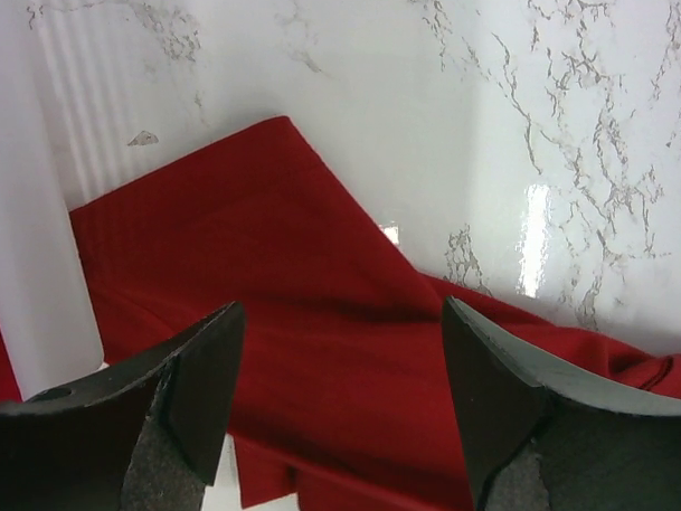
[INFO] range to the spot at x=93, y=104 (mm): 172
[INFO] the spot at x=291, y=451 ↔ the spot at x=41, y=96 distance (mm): 192
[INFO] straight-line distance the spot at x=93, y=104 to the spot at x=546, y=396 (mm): 185
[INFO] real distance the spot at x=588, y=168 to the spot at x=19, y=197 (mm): 253
